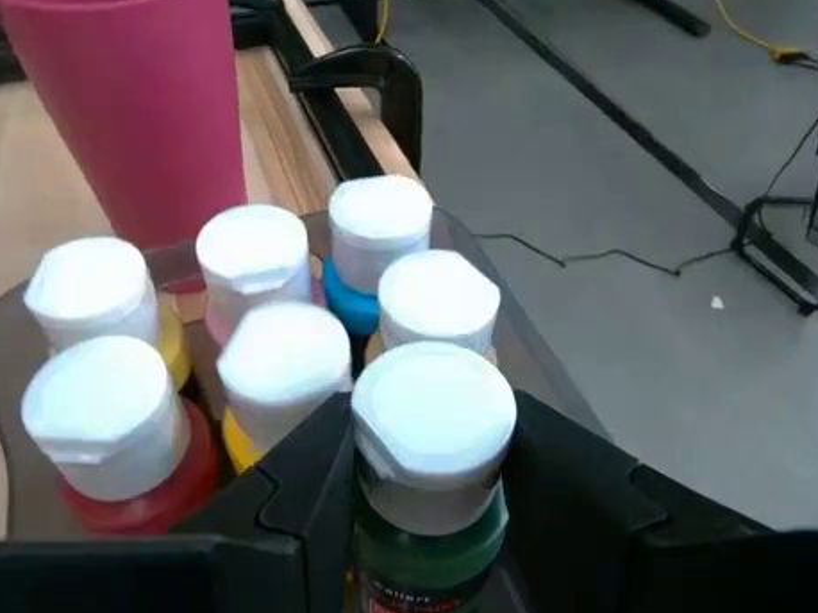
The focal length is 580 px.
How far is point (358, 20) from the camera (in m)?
2.391
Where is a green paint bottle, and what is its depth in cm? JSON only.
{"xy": [433, 399], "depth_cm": 9.4}
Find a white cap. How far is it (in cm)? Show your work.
Position in the image: (104, 417)
Endpoints: (72, 346), (140, 494)
Span in the image = √((140 - 72)² + (494 - 346)²) = 163 px
Actual span ≈ 3.3 cm
Depth = focal length × actual span / span in the image = 580 × 3.3 / 163 = 11.7 cm
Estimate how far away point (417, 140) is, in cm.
38.8
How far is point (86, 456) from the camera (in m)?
0.107
